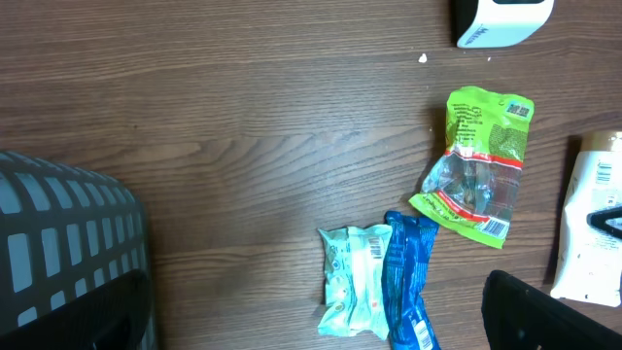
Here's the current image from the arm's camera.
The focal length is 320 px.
> Would moving the gripper 30 centimeters in its pointing direction leave it still before the blue packet located at [409, 252]?
No
> Is the blue packet located at [409, 252] on the gripper's right or left side?
Right
